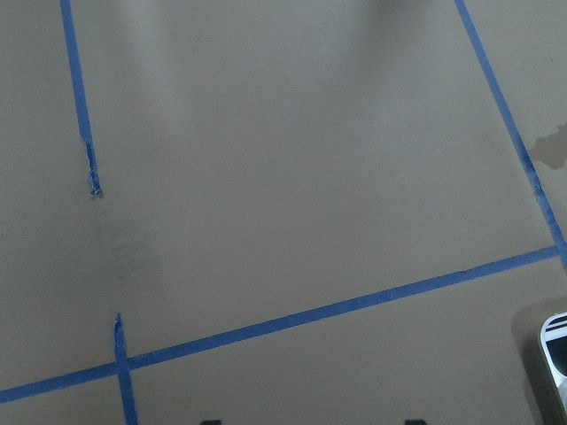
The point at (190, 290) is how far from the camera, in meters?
Somewhere near 0.355 meters.
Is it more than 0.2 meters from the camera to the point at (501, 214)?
yes
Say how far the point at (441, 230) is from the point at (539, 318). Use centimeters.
Approximately 11.4 centimeters.
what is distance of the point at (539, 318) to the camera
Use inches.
14.4 inches or so.
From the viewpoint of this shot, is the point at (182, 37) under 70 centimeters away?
yes
